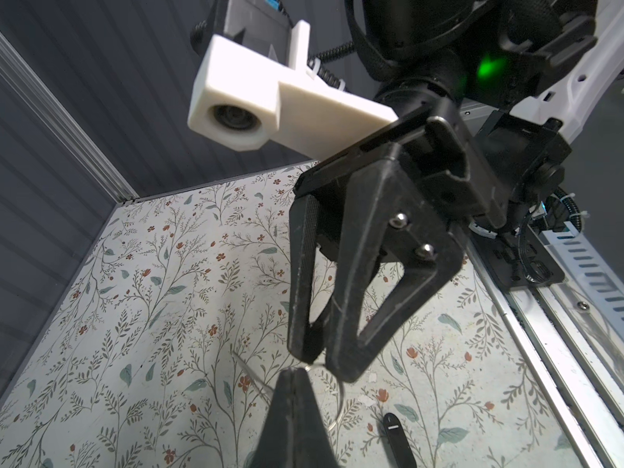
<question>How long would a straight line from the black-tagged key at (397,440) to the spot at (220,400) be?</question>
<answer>0.204 m</answer>
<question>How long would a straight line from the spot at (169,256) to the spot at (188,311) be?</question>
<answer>0.136 m</answer>
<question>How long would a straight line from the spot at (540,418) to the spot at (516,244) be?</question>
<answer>0.184 m</answer>
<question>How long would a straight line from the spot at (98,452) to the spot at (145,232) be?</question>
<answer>0.368 m</answer>
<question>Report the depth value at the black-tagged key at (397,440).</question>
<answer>0.263 m</answer>
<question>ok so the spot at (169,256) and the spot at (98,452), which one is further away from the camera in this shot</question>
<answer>The spot at (169,256)</answer>
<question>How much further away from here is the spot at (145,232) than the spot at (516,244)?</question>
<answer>0.188 m</answer>
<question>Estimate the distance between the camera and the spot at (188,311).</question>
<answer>0.405 m</answer>
